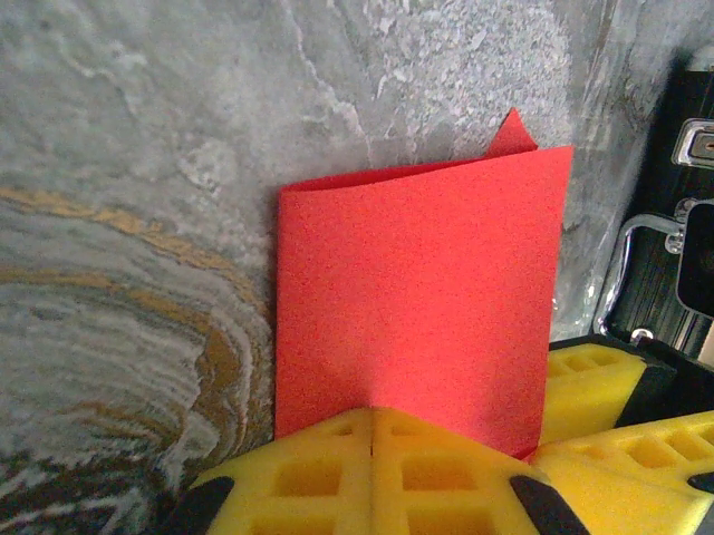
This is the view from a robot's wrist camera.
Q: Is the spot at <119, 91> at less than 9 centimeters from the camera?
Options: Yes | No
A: Yes
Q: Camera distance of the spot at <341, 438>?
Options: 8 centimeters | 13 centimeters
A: 8 centimeters
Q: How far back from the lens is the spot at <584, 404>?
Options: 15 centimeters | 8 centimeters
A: 15 centimeters
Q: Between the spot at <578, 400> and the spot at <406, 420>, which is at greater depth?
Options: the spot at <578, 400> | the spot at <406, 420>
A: the spot at <578, 400>
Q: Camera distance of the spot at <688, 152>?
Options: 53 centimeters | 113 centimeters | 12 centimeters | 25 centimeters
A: 25 centimeters
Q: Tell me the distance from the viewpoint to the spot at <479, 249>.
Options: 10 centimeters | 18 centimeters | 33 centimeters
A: 10 centimeters
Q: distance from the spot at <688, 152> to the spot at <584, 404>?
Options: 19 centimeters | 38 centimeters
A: 19 centimeters
